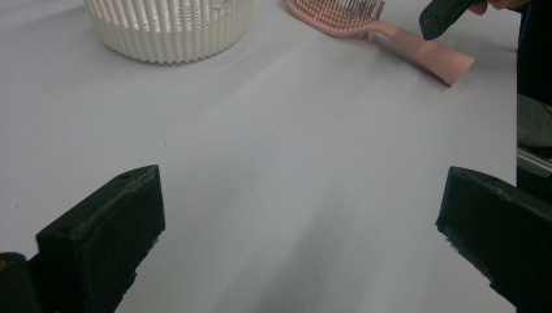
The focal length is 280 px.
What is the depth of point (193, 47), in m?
0.237
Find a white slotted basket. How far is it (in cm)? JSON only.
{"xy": [158, 30], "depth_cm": 21.6}
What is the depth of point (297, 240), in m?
0.162
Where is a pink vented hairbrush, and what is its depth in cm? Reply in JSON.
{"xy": [344, 17], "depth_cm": 33.1}
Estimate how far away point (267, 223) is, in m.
0.166
